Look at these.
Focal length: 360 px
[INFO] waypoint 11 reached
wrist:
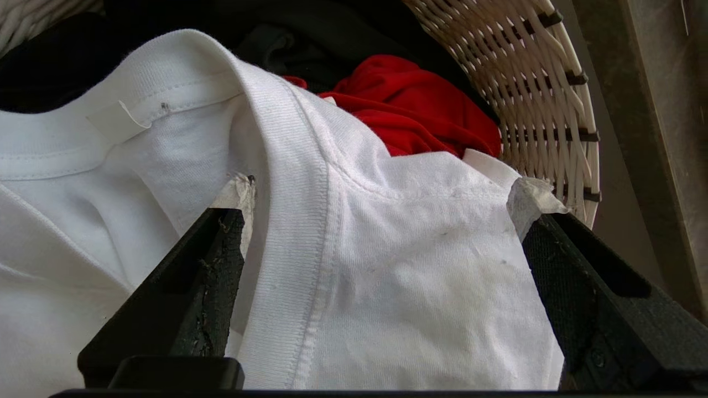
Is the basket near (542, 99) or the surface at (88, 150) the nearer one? The surface at (88, 150).
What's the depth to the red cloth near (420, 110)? 7.8 inches.
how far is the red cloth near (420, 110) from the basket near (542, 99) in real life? 3.3 inches.
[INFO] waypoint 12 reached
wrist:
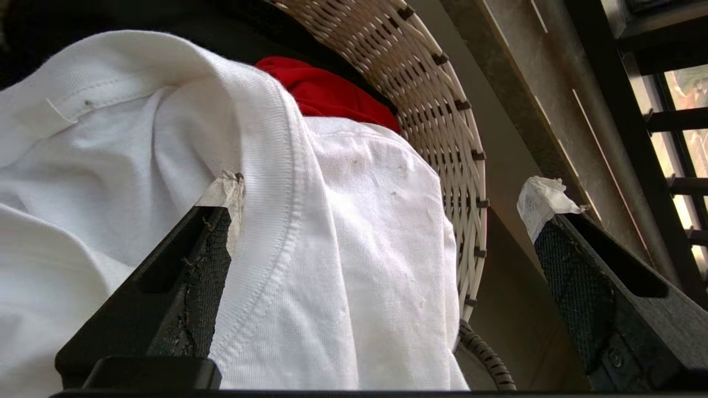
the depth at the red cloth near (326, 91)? 9.7 inches.
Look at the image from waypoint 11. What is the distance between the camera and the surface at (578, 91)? 8.1 inches.
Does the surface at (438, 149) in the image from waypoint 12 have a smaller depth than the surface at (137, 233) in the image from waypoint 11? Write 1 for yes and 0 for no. 0
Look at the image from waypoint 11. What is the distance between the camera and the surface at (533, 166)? 9.9 inches.
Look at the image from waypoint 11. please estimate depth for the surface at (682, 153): 14.9 inches.
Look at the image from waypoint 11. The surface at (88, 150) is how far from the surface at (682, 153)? 20.0 inches.
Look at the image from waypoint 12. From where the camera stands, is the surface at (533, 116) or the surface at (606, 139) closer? The surface at (533, 116).
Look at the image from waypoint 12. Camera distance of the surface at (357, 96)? 10.3 inches.
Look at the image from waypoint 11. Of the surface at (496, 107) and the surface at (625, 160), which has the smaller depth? The surface at (496, 107).
